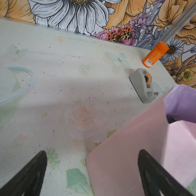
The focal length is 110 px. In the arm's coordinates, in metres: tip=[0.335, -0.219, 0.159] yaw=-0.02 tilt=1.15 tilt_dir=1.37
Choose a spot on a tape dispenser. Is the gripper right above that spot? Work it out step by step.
Tape dispenser: at (143, 85)
Going straight down, the gripper lands at: (62, 172)
Gap right in the picture ≈ 0.237 m
Gap up in the picture ≈ 0.243 m
Picture right, in the arm's axes = (cos(yaw), sin(yaw)) = (cos(-0.02), sin(-0.02)) = (1.000, -0.020)
Picture up, in the arm's axes = (-sin(yaw), cos(yaw)) = (0.020, 1.000)
Move = gap right × picture right + gap up × picture up = 0.237 × (1.000, -0.020) + 0.243 × (0.020, 1.000) = (0.242, 0.238) m
New position = tip + move = (0.335, -0.219) + (0.242, 0.238) = (0.577, 0.019) m
Length of the move = √(0.242² + 0.238²) = 0.339 m
Lined up (within 0.02 m)? 0.339 ≥ 0.02, so no
